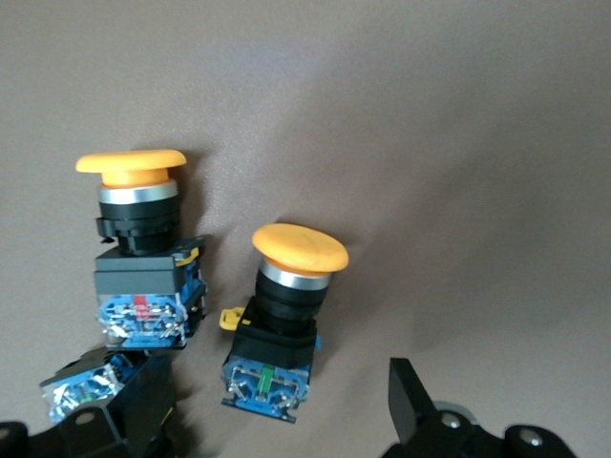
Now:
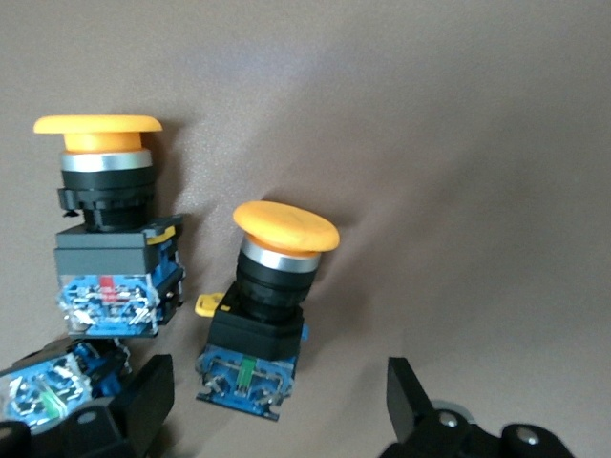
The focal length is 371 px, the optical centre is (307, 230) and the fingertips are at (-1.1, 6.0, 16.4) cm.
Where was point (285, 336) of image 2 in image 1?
[300, 347]
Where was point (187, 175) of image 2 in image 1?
[208, 199]
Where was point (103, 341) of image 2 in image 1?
[136, 352]
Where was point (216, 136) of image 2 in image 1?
[234, 165]
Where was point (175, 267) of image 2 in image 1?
[198, 284]
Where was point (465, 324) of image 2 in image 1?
[465, 322]
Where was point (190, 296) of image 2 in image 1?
[212, 309]
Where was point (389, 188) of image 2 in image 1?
[393, 198]
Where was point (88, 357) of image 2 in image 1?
[122, 366]
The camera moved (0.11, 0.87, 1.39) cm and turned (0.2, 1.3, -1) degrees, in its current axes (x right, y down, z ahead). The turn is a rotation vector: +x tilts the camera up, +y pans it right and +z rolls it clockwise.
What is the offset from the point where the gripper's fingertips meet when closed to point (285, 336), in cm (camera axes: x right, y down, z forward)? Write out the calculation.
In image 1: (300, 347)
Lens distortion: small
Corrected for the turn = (300, 347) rotated by (-0.2, -1.3, 1) degrees = (290, 348)
Parallax in y = 348 − 336 = 12 px
Pixels from centre = 348 − 230 = 118 px
Depth = (focal length × move down − pixels from centre × move ahead) / parallax = (371 × 0.87 − 118 × 1.39) / 12 = (322.77 − 164.02) / 12 = 158.75 / 12 = 13.2 cm
Right of the camera = (x − centre x) × depth / focal length = (285 − 307) × 13.2 / 371 = -0.8 cm
Down from the camera = (y − centre y) × depth / focal length = (336 − 230) × 13.2 / 371 = 3.8 cm
From the fingertips = (right, down, depth) − fingertips = (-0.8, 3.8, 13.2) − (-1.1, 6.0, 16.4) = (0.3, -2.2, -3.2) cm
Between the fingers? no
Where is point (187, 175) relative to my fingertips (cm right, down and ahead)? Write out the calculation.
In image 1: (208, 199)
Lens distortion: small
Corrected for the turn = (208, 199) rotated by (-0.2, -1.3, 1) degrees = (200, 198)
Parallax in y = 198 − 175 = 23 px
Pixels from centre = 198 − 230 = -32 px
Depth = (focal length × move down − pixels from centre × move ahead) / parallax = (371 × 0.87 − (-32) × 1.39) / 23 = (322.77 − (-44.48)) / 23 = 367.25 / 23 = 16.0 cm
Right of the camera = (x − centre x) × depth / focal length = (187 − 307) × 16.0 / 371 = -5.2 cm
Down from the camera = (y − centre y) × depth / focal length = (175 − 230) × 16.0 / 371 = -2.4 cm
From the fingertips = (right, down, depth) − fingertips = (-5.2, -2.4, 16.0) − (-1.1, 6.0, 16.4) = (-4.1, -8.4, -0.4) cm
Between the fingers? no
